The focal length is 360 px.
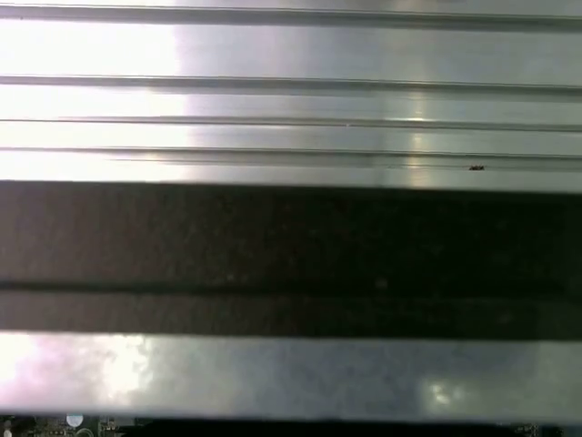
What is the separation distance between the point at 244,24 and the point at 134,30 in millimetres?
61

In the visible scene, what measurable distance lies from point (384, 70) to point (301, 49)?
0.048 metres

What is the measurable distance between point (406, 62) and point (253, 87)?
0.290 ft

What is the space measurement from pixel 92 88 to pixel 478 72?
21.8 cm

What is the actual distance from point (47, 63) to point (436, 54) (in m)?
0.218

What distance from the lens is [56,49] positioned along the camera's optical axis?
198 mm

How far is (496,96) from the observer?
0.674ft

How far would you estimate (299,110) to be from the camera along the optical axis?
20.5 centimetres

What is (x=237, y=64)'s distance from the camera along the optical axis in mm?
201

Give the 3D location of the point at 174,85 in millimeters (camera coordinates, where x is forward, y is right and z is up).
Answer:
(201, -64, 77)

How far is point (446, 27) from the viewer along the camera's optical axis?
0.667ft

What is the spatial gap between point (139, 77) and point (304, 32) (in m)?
0.095

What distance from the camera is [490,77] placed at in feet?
0.669

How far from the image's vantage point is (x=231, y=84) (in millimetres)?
201

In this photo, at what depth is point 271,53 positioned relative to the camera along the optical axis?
20.1 centimetres

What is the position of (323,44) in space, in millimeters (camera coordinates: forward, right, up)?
(202, 19, 100)

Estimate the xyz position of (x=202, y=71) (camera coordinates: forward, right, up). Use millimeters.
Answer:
(200, -48, 84)

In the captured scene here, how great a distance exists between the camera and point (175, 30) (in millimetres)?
200
